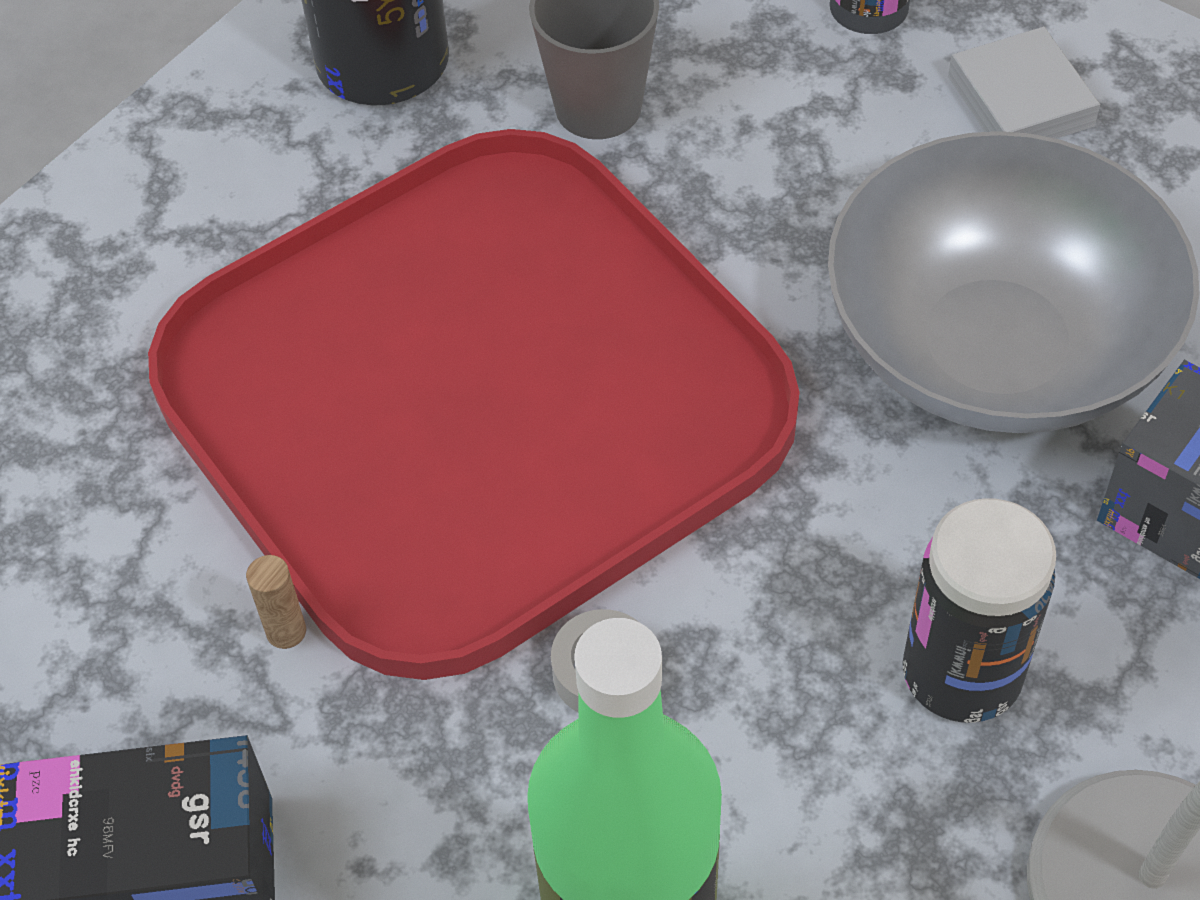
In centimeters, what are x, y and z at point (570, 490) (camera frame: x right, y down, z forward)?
(-1.6, 2.2, 108.5)

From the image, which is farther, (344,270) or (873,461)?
(344,270)

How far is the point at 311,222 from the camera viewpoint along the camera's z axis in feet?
3.856

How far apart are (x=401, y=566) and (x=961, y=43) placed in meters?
0.502

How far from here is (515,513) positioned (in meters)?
1.078

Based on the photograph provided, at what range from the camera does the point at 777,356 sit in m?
1.112

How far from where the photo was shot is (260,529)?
1059 millimetres

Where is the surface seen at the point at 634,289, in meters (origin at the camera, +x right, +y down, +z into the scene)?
(0.020, -0.092, 1.160)

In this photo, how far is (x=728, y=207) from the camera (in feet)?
3.925

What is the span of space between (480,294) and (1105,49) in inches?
16.86

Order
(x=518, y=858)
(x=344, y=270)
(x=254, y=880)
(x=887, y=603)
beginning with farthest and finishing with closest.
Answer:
(x=344, y=270)
(x=887, y=603)
(x=518, y=858)
(x=254, y=880)

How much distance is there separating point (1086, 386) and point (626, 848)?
1.544ft

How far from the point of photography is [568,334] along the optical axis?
45.01 inches

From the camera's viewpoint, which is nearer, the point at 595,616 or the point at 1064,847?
the point at 1064,847

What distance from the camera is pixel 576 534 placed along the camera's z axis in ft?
3.507

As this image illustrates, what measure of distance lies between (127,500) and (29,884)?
258 mm

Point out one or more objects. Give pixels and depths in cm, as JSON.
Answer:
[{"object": "box", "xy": [1024, 86], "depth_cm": 121.6}, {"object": "bottle", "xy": [624, 784], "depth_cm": 73.8}]

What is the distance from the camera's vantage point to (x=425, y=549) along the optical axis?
106.7 cm
